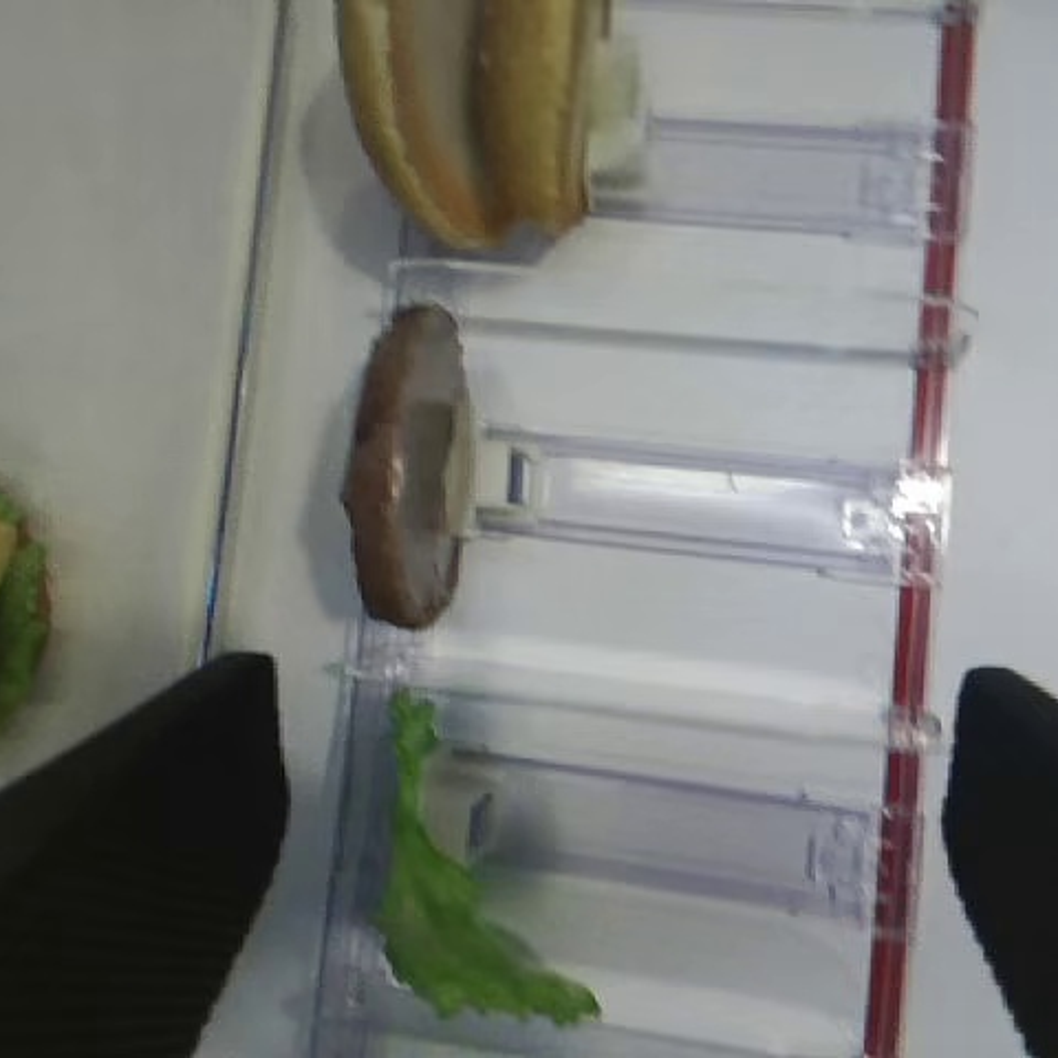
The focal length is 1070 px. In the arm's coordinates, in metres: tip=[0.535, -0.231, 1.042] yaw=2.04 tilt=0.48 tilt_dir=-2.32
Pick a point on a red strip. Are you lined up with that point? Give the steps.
Red strip: pixel (902, 836)
Where the gripper would land: (749, 623)
Offset right in the picture ~ 0.048 m
Offset up in the picture ~ -0.066 m
Picture right, in the arm's axes = (cos(yaw), sin(yaw)) = (cos(2.04), sin(2.04)) = (-0.452, 0.892)
Picture up, in the arm's axes = (-sin(yaw), cos(yaw)) = (-0.892, -0.452)
Move = offset right * picture right + offset up * picture up = 0.048 * (-0.452, 0.892) + (-0.066) * (-0.892, -0.452) = (0.037, 0.073) m
Target = tip + move = (0.535, -0.231) + (0.037, 0.073) = (0.572, -0.158) m
Length of the move = sqrt(0.037**2 + 0.073**2) = 0.082 m
Lined up (within 0.02 m)? 0.082 >= 0.02, so no
